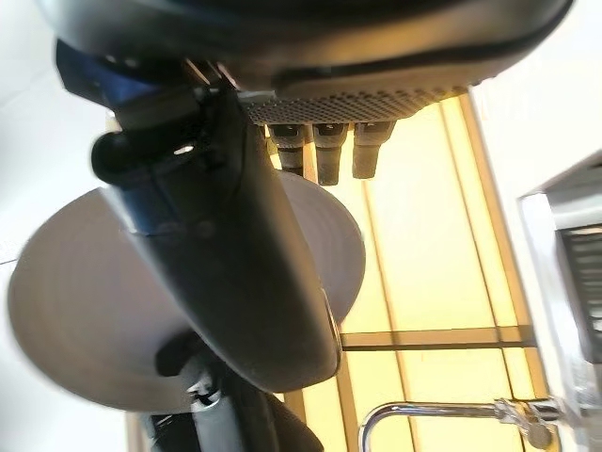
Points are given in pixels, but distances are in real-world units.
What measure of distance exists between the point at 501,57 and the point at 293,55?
0.127ft

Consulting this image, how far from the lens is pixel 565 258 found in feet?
1.418

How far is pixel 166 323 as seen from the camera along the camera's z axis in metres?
0.180

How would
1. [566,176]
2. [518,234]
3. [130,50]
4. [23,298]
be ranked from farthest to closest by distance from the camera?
[518,234] > [566,176] > [23,298] > [130,50]

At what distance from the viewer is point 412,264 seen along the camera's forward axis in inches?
27.09

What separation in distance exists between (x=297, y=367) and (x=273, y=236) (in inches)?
1.64

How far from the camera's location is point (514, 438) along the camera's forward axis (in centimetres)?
51.1

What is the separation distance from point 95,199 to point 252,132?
118mm

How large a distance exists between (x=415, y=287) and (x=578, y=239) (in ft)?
1.071

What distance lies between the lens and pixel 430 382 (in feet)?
2.045

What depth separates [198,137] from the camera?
0.166 feet

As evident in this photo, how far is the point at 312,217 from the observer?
0.148m

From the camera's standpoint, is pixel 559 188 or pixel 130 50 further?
pixel 559 188

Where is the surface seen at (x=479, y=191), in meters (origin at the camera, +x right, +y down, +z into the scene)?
(0.401, -0.094, 0.642)

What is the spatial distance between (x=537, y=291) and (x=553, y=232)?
4.53 inches

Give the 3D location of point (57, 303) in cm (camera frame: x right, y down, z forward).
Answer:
(-13.0, 3.8, 15.2)

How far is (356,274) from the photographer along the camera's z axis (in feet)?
0.566

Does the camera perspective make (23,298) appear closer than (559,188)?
Yes

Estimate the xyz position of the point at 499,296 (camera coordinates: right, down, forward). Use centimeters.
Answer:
(41.0, 13.0, 58.9)

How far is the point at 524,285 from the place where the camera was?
0.521 meters

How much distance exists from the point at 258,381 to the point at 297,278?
1.43 inches

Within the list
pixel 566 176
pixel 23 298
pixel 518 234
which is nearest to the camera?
pixel 23 298
